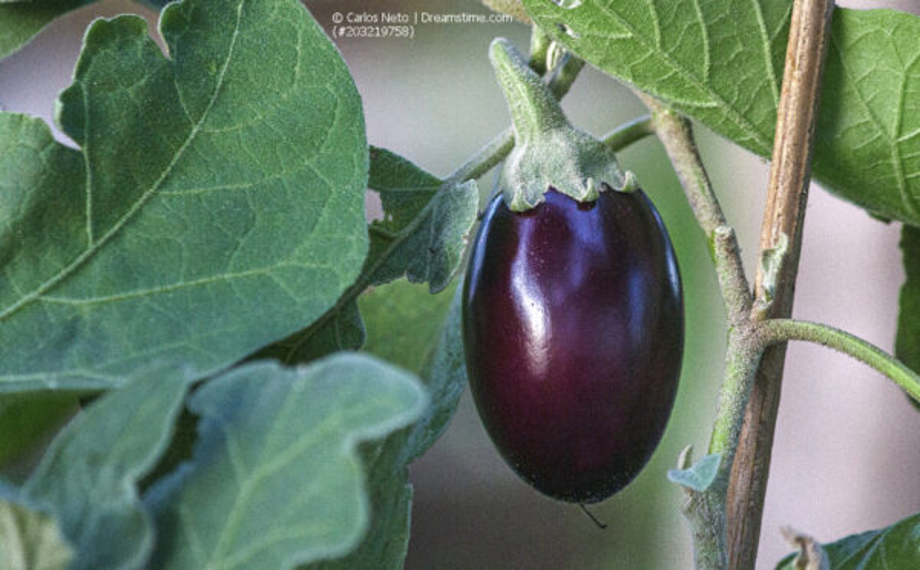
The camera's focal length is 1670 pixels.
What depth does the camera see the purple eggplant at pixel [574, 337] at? 463 mm
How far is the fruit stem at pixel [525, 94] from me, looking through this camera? 509 mm
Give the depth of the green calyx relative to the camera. 504 mm
